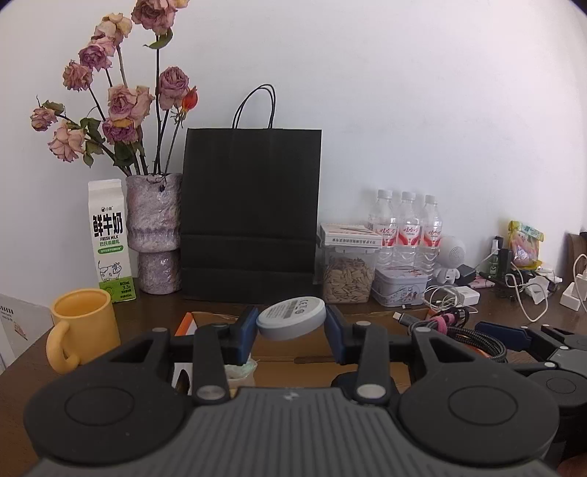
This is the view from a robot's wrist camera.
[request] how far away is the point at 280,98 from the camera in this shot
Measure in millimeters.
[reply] Approximately 541 millimetres
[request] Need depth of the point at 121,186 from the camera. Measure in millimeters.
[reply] Approximately 443 millimetres
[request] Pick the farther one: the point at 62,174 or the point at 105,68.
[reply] The point at 62,174
